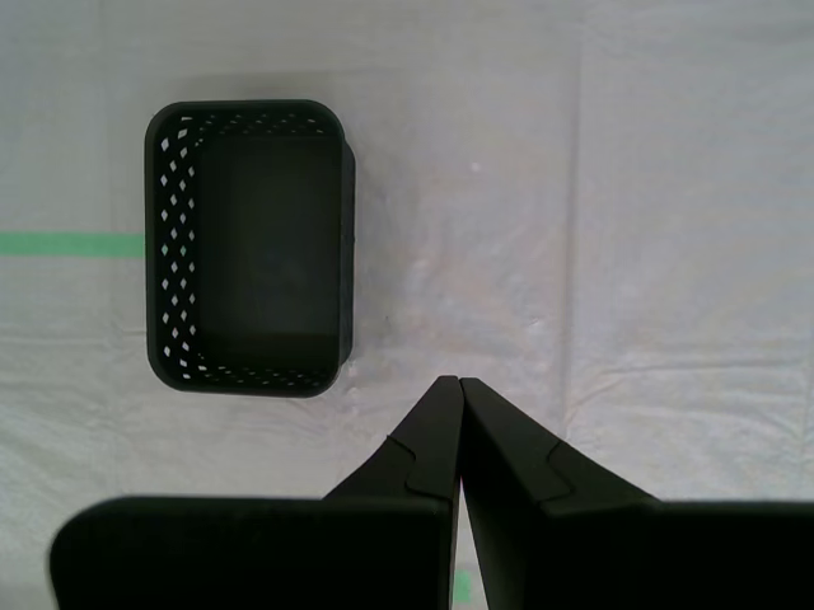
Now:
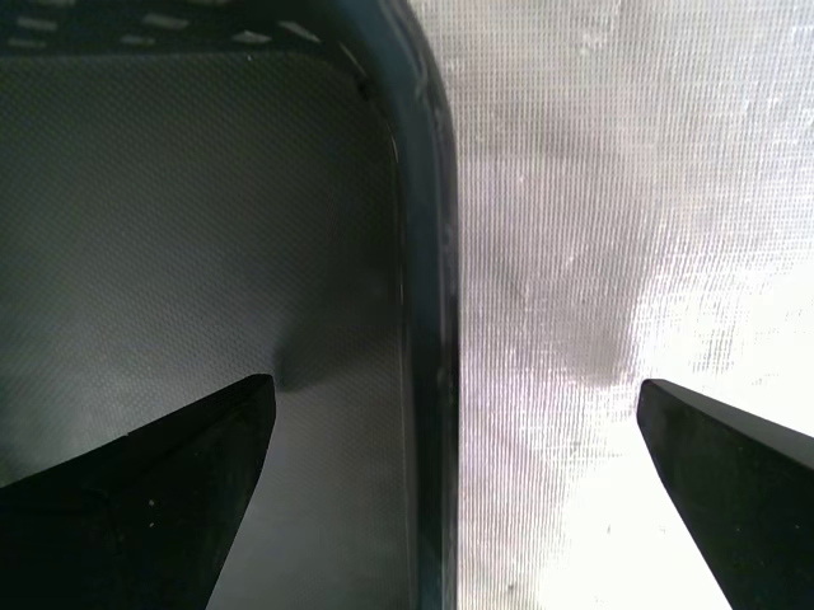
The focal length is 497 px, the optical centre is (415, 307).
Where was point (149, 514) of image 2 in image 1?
on the gripper
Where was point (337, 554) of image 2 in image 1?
[325, 297]
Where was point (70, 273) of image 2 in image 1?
[261, 192]
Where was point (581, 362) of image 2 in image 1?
[406, 226]
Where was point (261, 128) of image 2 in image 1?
[318, 154]
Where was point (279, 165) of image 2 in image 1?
[322, 163]
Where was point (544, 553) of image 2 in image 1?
[398, 302]
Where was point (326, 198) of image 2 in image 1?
[333, 173]
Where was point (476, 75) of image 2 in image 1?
[374, 142]
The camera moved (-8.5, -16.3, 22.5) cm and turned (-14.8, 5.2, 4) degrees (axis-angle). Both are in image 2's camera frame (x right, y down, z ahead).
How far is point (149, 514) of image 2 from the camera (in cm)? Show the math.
Match in image 1: it moves with the camera, so can't triangulate
Estimated depth ~ 6.5 cm
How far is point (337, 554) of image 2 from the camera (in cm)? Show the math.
Match in image 1: (325, 297)
Lens distortion: small
Corrected for the turn = (325, 297) rotated by (14.8, -5.2, -4) degrees = (268, 172)
Shift in y = 172 - 554 = -382 px
Pixels from centre = 172 - 307 = -135 px
Depth = (focal length * move down - pixels from centre * move ahead) / shift = (497 * (-16.3) - (-135) * 22.5) / (-382) = (-8101.1 - (-3037.5)) / (-382) = -5063.6 / (-382) = 13.3 cm
